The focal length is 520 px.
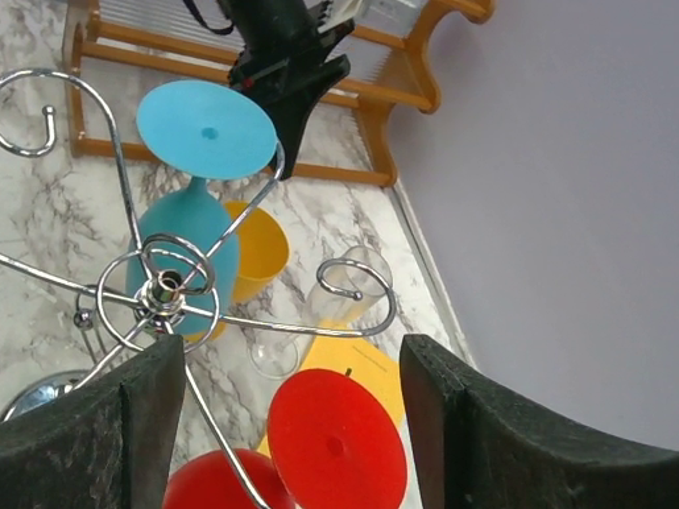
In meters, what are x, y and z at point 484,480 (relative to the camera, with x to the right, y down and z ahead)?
(0.023, 0.036, 0.081)

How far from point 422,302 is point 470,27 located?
16.57 inches

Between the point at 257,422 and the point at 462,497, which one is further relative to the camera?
the point at 257,422

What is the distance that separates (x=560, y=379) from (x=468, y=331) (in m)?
0.16

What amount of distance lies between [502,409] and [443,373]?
0.02 meters

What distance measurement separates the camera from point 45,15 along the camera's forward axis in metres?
0.71

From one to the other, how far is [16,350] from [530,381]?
0.64 meters

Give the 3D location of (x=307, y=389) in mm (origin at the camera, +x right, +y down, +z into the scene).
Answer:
(-14, 62, 234)

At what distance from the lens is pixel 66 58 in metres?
0.65

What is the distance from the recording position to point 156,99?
0.28 metres

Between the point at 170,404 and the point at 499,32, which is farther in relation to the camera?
the point at 499,32

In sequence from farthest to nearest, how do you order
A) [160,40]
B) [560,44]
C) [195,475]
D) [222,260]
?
[560,44]
[160,40]
[222,260]
[195,475]

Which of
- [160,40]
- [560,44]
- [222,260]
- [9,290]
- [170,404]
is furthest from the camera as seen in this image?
[560,44]

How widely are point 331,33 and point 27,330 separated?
1.305 feet

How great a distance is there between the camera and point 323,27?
0.40 meters

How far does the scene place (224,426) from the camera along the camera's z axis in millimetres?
548

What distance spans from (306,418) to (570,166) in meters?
0.58

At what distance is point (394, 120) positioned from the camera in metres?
0.93

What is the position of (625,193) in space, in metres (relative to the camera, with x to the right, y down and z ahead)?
(0.339, -0.072, 0.630)

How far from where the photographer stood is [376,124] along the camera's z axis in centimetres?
90.6

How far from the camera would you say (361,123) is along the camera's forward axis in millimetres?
938

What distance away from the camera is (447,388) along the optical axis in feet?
0.33

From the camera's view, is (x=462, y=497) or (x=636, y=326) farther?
(x=636, y=326)
